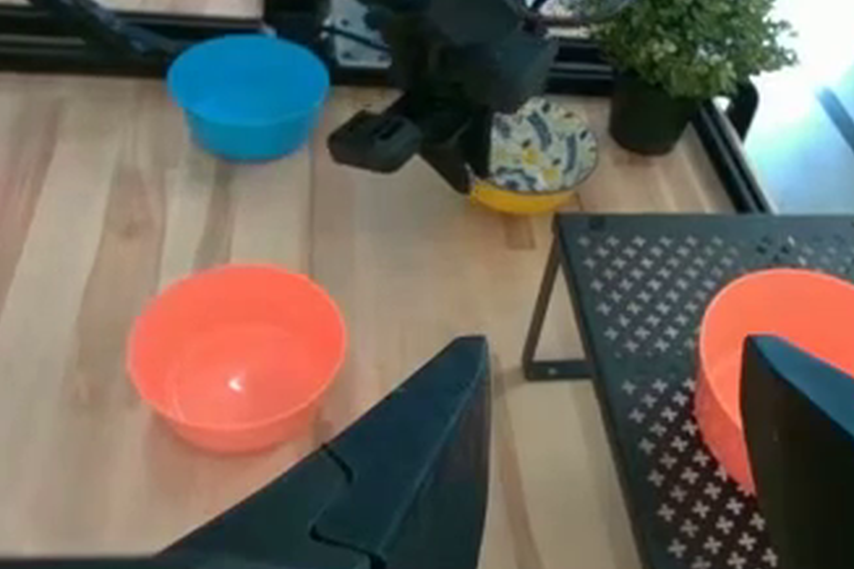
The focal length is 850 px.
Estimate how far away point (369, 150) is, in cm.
52.0
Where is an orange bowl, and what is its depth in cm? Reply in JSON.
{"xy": [236, 335], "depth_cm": 52.6}
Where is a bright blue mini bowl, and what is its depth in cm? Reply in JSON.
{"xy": [249, 82], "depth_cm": 69.5}
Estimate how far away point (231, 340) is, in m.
0.52
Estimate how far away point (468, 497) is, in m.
0.09
